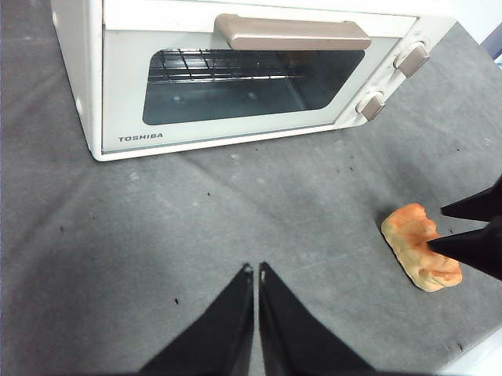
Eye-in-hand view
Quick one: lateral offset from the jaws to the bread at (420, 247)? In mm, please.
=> About 188mm to the right.
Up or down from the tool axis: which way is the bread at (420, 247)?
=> The gripper should go down.
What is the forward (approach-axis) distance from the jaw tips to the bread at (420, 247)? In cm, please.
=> 24.7cm.
